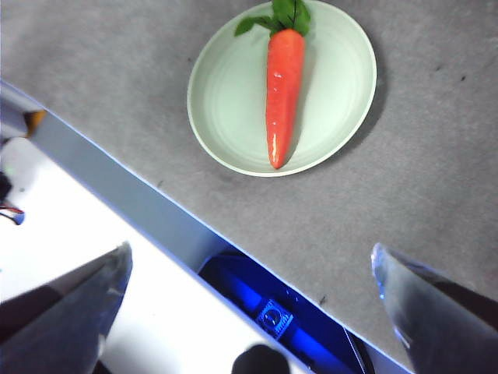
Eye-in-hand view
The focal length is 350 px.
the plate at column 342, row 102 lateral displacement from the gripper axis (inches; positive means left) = -4
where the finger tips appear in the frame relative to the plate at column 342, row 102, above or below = below
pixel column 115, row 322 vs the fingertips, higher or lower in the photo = lower
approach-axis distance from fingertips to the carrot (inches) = 10
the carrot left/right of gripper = right
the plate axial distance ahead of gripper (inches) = 10
